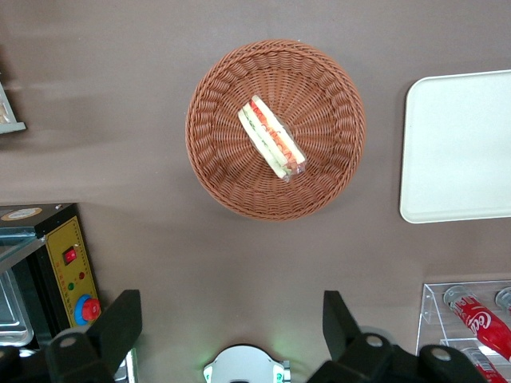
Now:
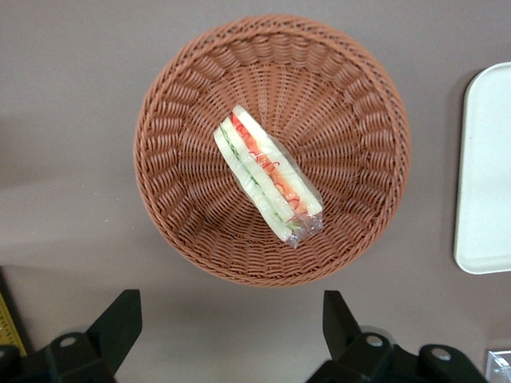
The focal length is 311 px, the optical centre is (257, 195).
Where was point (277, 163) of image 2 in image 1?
[279, 132]
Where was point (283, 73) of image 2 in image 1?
[285, 75]
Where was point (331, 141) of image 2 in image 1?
[316, 123]
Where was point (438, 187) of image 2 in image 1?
[389, 159]
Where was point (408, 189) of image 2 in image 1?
[368, 160]
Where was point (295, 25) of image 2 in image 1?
[295, 47]
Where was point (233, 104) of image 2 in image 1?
[252, 94]
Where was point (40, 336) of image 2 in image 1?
[99, 257]
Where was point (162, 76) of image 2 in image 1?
[209, 74]
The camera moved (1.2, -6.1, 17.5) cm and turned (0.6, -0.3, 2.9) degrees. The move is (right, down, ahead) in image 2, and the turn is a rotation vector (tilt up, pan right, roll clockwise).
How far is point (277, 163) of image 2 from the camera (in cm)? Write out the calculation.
Match in image 1: (279, 132)
Lens distortion: small
Corrected for the turn = (279, 132) rotated by (-0.6, 0.3, -2.9) degrees = (277, 134)
Parallax in y = 134 - 163 = -29 px
Pixels from centre = 134 - 195 = -61 px
Depth = (focal length × move down - pixels from centre × move ahead) / parallax = (311 × (-6.1) - (-61) × 17.5) / (-29) = (-1897.1 - (-1067.5)) / (-29) = -829.6 / (-29) = 28.6 cm
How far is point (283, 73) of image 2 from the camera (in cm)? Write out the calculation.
Match in image 1: (285, 75)
Lens distortion: small
Corrected for the turn = (285, 75) rotated by (-0.6, 0.3, -2.9) degrees = (281, 77)
Parallax in y = 77 - 73 = 4 px, too small to triangulate
Depth by eye ≈ 33.7 cm
